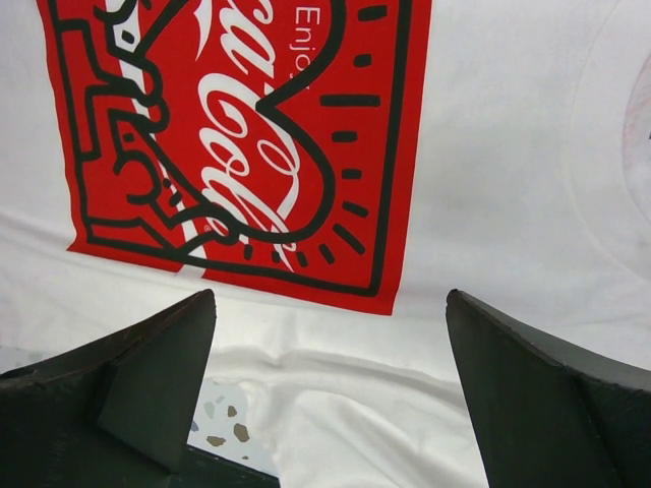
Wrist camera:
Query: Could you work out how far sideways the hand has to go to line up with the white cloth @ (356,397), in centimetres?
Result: right 1.8 centimetres
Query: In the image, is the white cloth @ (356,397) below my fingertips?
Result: yes
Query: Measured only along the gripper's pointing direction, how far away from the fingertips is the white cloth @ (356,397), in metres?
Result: about 0.020 metres
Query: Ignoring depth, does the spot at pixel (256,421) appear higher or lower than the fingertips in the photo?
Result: lower
